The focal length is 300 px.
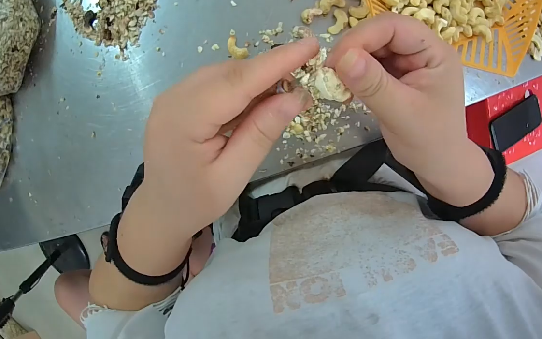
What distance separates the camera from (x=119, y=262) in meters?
0.206

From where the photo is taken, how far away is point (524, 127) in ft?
1.589

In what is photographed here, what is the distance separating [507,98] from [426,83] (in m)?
0.570

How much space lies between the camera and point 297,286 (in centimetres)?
16.1

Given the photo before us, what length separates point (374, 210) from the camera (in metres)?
0.221

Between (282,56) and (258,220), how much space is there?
0.195 m

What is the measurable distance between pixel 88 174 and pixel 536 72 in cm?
59.7

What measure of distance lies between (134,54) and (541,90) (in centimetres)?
82.2

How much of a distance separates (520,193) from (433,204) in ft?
0.294

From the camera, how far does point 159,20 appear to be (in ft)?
0.895

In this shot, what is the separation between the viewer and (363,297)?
0.148m

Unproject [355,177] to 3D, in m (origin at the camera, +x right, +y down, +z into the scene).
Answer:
(0.087, 0.010, 0.301)

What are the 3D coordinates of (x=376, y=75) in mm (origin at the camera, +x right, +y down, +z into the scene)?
(48, -42, 124)

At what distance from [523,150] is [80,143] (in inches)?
33.92

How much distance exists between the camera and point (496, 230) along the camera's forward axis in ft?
0.679

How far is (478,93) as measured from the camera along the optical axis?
0.913ft

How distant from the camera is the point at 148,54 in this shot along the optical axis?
0.284 m

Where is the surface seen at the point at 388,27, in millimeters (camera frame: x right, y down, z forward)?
(54, -65, 119)
